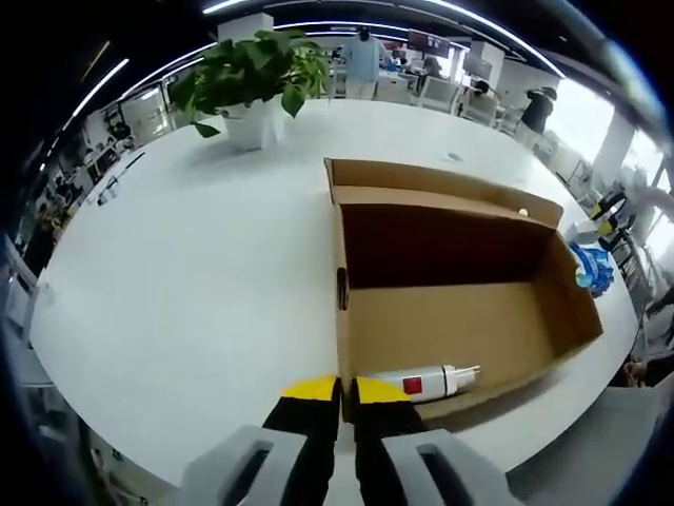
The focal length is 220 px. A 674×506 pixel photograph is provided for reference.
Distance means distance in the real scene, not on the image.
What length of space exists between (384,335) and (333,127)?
0.56m

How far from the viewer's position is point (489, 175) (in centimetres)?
42.4

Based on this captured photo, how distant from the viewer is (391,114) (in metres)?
0.63

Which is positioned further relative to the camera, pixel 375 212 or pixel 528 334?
pixel 528 334

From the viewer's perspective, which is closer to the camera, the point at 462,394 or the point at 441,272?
the point at 462,394

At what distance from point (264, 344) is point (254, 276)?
81 millimetres

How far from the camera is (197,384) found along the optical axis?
0.540 ft

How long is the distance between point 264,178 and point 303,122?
0.33 m

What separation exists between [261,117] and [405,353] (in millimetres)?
491

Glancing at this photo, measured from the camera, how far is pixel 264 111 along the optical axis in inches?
13.54

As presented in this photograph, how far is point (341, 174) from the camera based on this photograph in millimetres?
294

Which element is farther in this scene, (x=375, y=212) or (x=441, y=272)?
(x=441, y=272)

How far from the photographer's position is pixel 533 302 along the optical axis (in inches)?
9.05

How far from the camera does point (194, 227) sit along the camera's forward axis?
0.922 ft

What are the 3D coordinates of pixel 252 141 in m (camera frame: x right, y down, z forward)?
(-0.216, -0.301, 0.404)

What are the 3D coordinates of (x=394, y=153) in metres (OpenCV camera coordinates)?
(0.102, -0.265, 0.426)

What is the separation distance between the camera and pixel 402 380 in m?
0.15

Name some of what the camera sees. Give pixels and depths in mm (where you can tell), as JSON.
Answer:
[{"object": "white table", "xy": [190, 274], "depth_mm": 234}, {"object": "shoe box", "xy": [453, 316], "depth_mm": 216}, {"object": "potted plant", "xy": [252, 84]}, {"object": "red label", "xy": [411, 386], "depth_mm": 151}]
